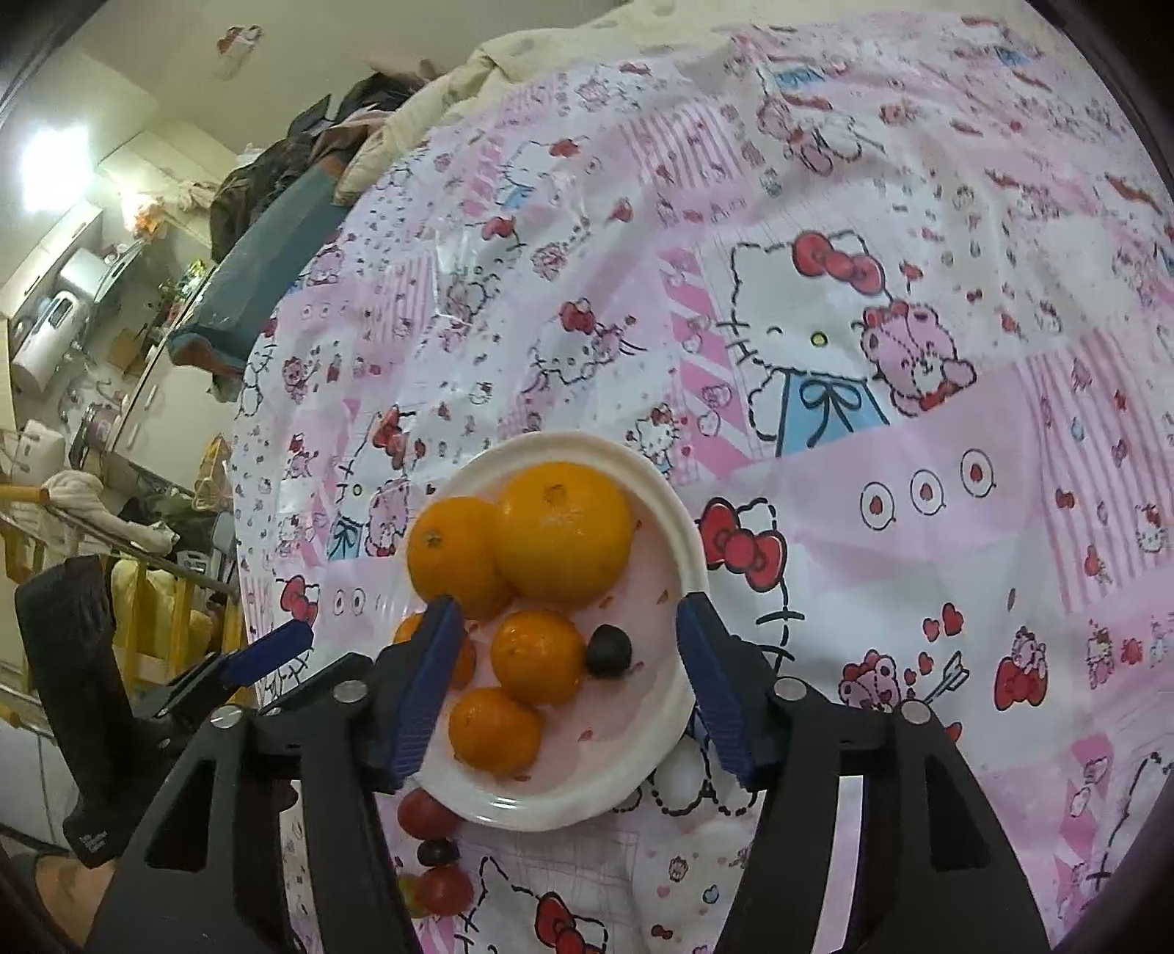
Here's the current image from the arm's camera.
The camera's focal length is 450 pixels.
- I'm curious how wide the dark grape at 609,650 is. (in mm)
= 19
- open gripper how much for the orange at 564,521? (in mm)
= 59
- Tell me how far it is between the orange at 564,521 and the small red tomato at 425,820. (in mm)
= 173
